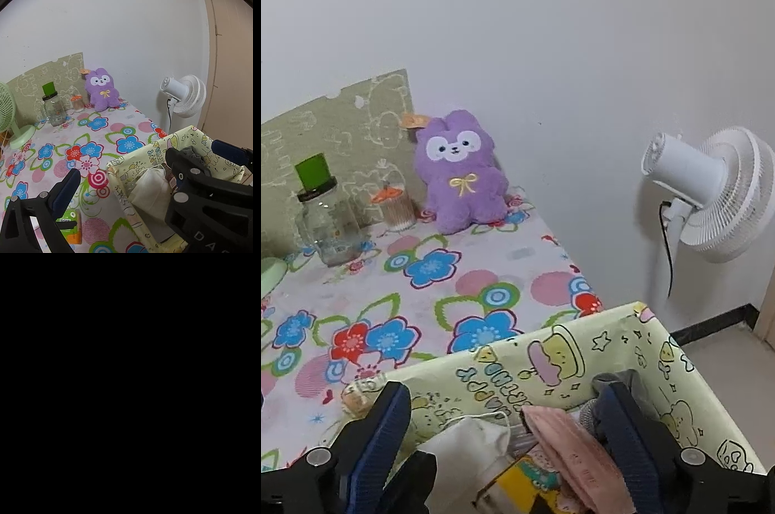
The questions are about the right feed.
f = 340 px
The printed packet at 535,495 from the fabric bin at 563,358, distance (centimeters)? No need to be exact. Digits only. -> 9
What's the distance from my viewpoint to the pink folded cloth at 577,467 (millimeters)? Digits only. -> 170
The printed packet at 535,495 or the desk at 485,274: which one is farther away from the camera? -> desk
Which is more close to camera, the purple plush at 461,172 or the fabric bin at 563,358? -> fabric bin
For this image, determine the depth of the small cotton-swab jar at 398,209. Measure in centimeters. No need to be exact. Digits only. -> 58
